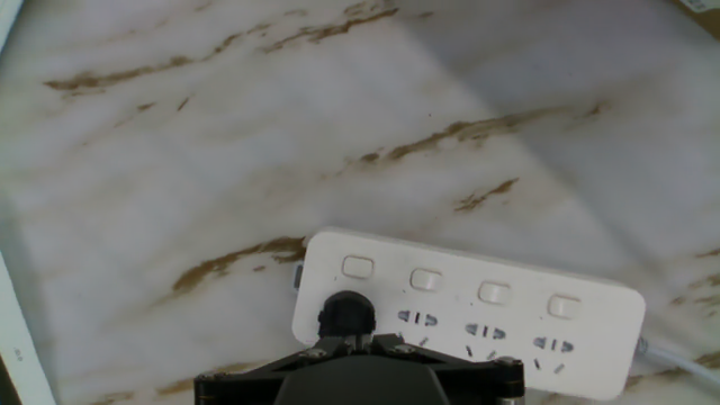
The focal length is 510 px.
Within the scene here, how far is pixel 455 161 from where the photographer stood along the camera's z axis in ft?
1.063

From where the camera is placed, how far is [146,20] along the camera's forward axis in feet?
1.050

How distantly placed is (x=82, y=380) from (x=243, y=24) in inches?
10.16

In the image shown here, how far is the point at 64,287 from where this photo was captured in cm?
33.6

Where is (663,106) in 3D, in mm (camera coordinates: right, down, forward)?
(187, -65, 318)

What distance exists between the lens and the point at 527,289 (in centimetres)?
30.2

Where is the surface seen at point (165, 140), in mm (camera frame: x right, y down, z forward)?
(-127, -45, 326)

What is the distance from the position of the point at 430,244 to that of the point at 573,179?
99 mm

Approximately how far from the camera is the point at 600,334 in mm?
305

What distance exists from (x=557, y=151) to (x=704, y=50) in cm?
10.9

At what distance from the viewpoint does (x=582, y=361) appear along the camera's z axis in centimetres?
30.7

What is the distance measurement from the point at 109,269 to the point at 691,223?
1.236 ft

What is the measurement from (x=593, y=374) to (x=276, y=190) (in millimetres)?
225

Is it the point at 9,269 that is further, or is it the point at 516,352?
the point at 9,269

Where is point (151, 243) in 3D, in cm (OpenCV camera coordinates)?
(-13.9, 2.2, 33.3)

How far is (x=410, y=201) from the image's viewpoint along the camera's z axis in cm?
32.7

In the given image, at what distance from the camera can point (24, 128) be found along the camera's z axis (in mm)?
327

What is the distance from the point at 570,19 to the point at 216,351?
1.017ft

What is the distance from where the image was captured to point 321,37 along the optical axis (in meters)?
0.319

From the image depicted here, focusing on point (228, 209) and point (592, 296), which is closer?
point (592, 296)

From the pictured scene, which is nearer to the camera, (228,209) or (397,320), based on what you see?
(397,320)
